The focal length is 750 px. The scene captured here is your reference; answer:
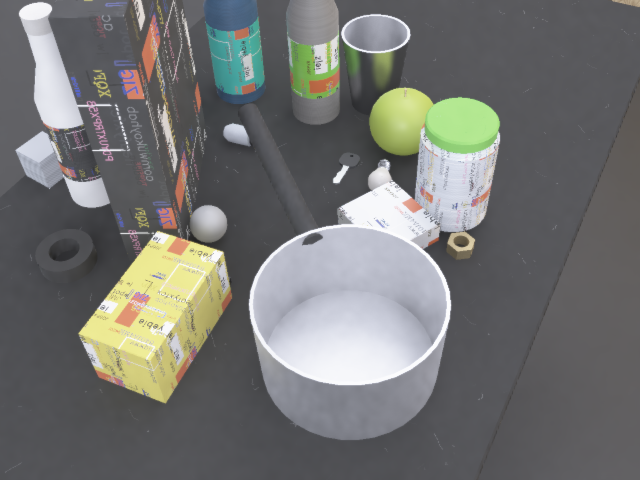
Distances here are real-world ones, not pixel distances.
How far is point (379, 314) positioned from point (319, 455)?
0.513 feet

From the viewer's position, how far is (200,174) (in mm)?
885

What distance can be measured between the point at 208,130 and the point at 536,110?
41.2 cm

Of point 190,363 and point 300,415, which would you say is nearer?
point 300,415

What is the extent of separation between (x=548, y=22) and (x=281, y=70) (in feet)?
1.286

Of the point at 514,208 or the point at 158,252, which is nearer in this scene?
the point at 158,252

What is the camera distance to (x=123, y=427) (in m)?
0.668

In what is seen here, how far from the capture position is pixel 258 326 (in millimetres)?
667

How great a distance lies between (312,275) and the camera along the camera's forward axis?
2.395 feet

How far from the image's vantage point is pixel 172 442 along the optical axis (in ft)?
2.154

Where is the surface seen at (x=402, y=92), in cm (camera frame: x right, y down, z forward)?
(9.4, -16.8, 86.0)

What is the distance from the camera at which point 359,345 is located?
0.713 metres

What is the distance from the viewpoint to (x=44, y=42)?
711 millimetres

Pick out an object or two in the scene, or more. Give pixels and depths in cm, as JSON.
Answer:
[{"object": "ball", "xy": [208, 223], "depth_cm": 78.4}, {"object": "jar", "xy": [457, 162], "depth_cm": 73.0}]

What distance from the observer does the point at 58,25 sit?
586 mm

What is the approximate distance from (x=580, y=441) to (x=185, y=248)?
888 mm

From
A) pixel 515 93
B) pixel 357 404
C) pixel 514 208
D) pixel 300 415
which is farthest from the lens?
pixel 515 93

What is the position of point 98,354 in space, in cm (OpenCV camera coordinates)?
(-19.6, 10.1, 66.4)
